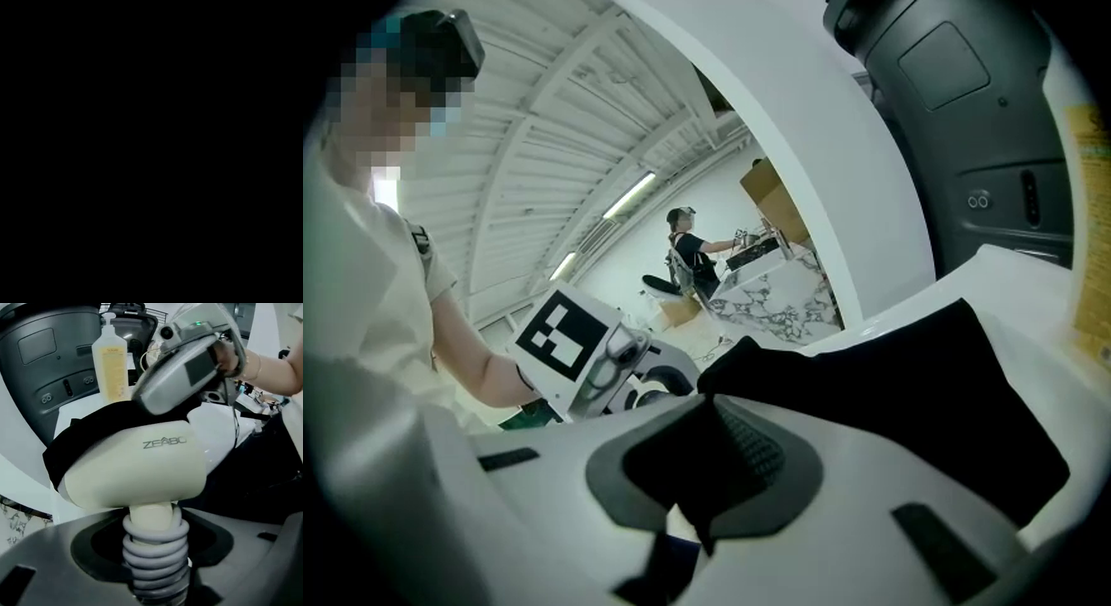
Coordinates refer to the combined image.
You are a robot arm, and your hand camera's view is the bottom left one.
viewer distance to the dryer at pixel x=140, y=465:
7.7 cm
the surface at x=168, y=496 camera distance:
8.1 cm
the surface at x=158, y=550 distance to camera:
6.2 cm
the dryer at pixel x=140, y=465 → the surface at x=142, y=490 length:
2.1 cm
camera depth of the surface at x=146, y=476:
7.7 cm
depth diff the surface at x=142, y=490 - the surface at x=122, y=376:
-20.3 cm
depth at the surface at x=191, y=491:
8.1 cm
